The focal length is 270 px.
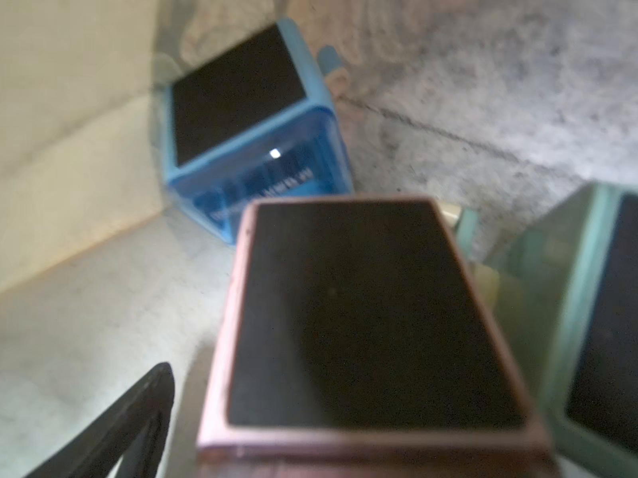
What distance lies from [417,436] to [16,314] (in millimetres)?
184

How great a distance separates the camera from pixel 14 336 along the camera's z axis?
11.4 cm

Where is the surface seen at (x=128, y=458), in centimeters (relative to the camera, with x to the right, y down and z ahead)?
(-5.2, 5.5, 6.8)

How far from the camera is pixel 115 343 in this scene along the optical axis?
0.378ft

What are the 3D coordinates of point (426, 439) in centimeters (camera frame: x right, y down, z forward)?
(1.6, 2.9, 4.3)

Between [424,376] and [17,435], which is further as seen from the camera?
[17,435]

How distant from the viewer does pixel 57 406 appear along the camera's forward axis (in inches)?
3.93

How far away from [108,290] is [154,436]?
0.273 ft

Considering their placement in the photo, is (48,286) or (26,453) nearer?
(26,453)

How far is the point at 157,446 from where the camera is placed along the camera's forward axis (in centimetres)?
8.1

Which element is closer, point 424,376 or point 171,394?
point 424,376

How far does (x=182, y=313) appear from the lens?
0.124 m

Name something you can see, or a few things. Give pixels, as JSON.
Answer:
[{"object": "pink pencil sharpener", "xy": [365, 323]}, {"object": "blue sharpener", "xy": [248, 123]}]

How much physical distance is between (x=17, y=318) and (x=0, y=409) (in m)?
0.041

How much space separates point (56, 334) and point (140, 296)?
0.039 meters

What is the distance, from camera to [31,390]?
102 millimetres

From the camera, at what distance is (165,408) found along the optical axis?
0.085 meters

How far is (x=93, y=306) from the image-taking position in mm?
125
